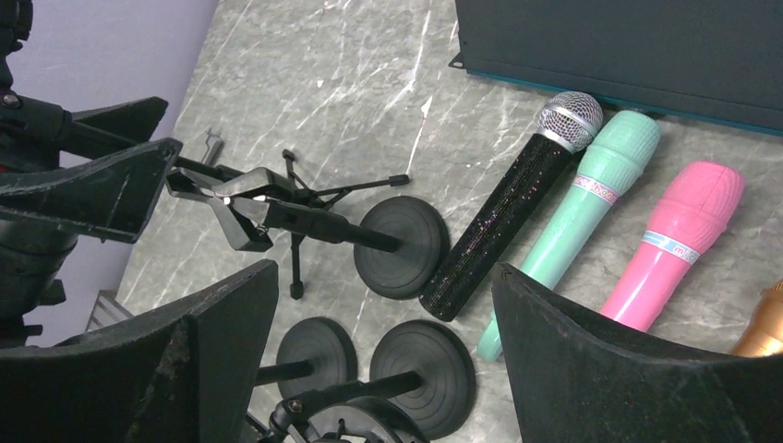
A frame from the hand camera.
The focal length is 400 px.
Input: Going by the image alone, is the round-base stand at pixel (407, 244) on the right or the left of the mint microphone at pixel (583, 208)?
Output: left
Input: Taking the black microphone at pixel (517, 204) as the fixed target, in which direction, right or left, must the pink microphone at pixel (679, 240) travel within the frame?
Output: left
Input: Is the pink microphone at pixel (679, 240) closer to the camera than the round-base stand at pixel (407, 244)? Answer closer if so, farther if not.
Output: closer
